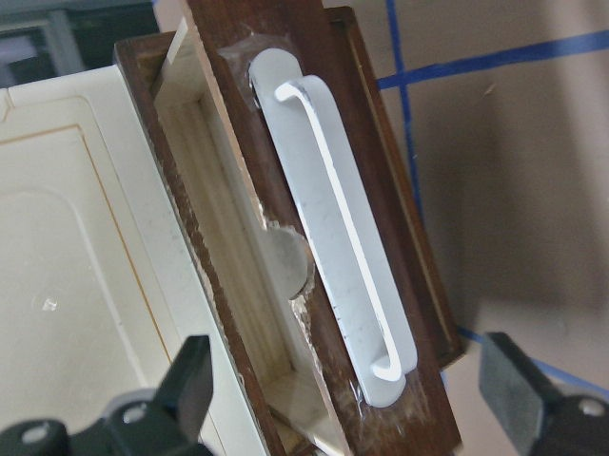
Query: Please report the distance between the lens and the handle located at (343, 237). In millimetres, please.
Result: Approx. 226 mm.
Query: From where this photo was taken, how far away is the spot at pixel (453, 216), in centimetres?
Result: Approx. 39.2 cm.
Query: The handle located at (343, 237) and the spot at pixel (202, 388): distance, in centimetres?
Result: Approx. 11.7 cm.
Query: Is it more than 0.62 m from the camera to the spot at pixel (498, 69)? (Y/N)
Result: N.
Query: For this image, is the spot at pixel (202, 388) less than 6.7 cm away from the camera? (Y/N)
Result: N.
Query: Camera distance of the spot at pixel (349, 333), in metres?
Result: Approx. 0.228 m.
